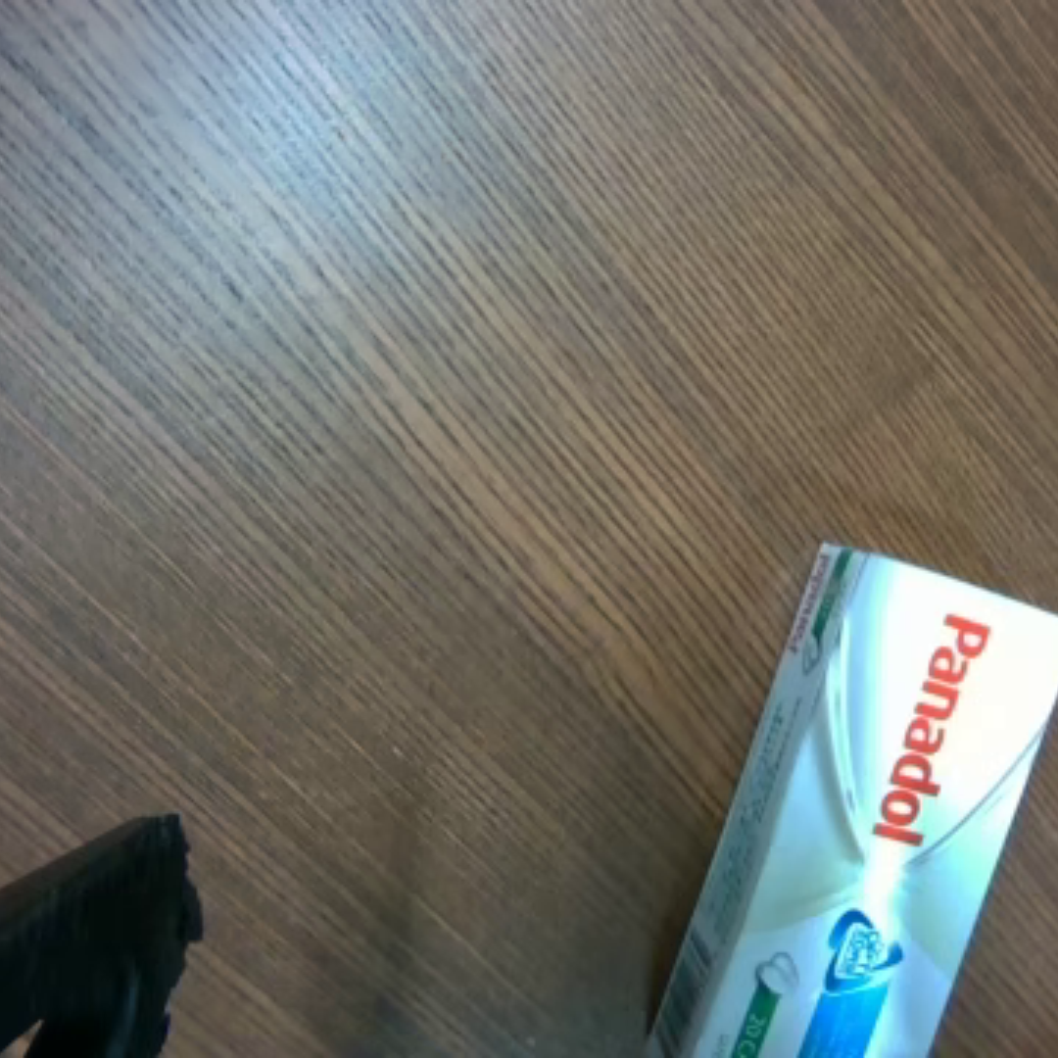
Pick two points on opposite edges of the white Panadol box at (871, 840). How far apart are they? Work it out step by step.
Actual span ≈ 5.5 cm
Edges: (737, 794), (989, 882)
Span in pixels = √((989 - 737)² + (882 - 794)²) = 267 px
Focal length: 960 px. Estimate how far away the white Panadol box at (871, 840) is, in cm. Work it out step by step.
Depth = focal length · actual span / span in pixels = 960 · 5.5 / 267 = 19.8 cm
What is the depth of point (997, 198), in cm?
21.1
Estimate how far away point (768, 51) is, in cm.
19.9
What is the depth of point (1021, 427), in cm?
21.6
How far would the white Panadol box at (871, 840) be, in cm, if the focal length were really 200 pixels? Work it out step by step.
Depth = focal length · actual span / span in pixels = 200 · 5.5 / 267 = 4.1 cm
